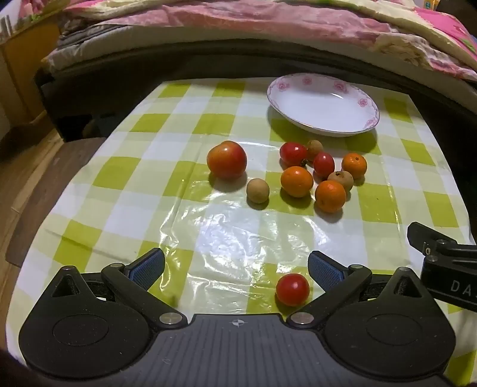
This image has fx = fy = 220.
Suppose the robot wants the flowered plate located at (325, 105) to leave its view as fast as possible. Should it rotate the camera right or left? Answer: left
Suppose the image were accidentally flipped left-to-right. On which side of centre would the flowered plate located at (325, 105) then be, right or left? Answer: left
